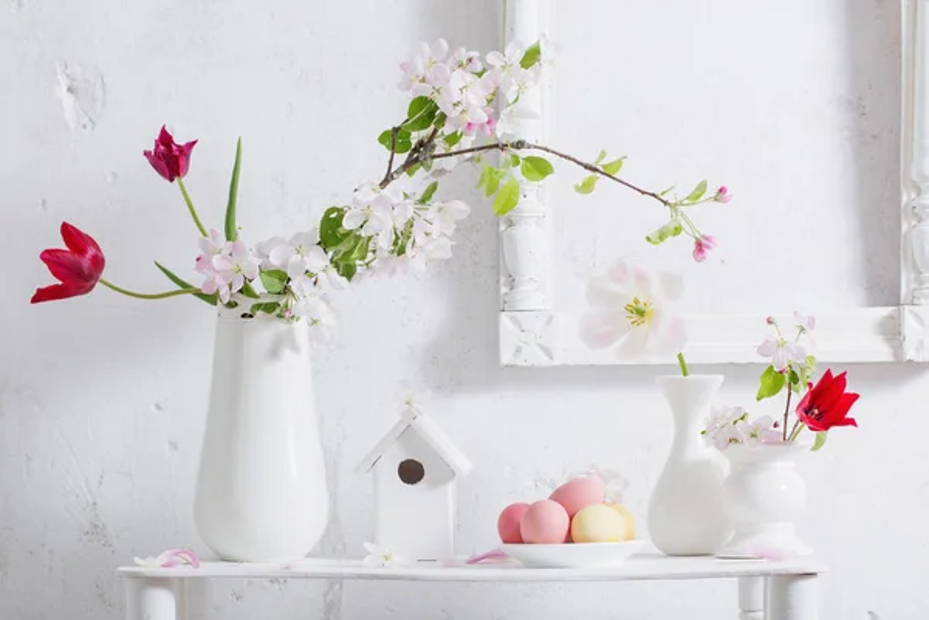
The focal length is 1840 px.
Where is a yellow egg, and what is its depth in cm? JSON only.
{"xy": [598, 524], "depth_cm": 179.5}
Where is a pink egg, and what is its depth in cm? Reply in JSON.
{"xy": [579, 493], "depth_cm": 182.8}
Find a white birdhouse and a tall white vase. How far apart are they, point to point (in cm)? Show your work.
White birdhouse: at (415, 489), depth ≈ 188.6 cm
Tall white vase: at (262, 447), depth ≈ 184.2 cm
Offset across the image ≈ 15.9 cm
Depth offset = 188.6 - 184.2 = 4.4 cm
Distance = sqrt(offset across the image^2 + depth offset^2) = sqrt(15.9^2 + 4.4^2) = 16.5 cm
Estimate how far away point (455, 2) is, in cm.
209.8
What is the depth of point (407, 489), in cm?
188.7
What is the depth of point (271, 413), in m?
1.85
